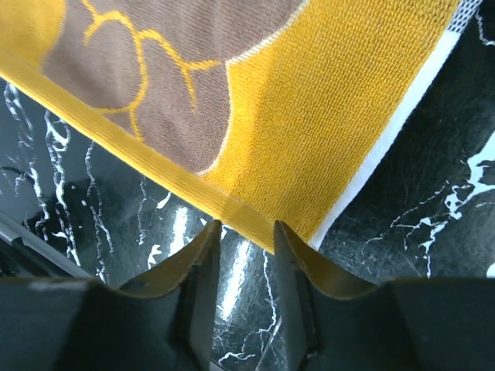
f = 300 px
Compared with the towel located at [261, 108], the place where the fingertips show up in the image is lower.
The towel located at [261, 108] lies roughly 5.7 cm from the fingertips.
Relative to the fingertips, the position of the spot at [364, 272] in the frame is lower.
